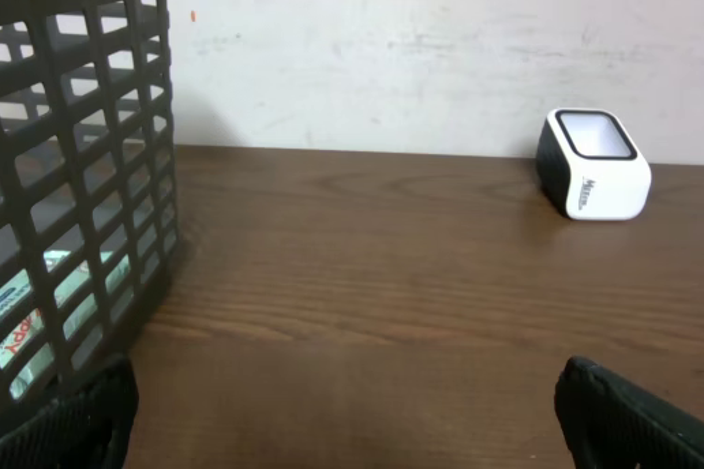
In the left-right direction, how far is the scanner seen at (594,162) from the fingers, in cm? 25.6 cm to the right
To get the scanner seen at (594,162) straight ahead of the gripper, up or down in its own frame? down
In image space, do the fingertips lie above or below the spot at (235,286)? below
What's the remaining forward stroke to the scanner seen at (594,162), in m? 0.361 m
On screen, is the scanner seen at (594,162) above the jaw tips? yes
